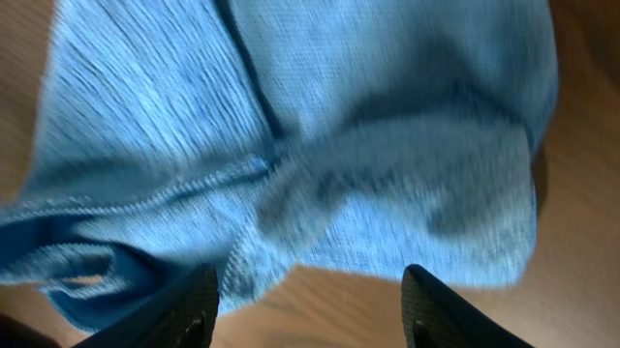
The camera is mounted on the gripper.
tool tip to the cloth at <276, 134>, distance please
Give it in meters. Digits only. 0.072
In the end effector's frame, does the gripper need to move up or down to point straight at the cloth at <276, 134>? up
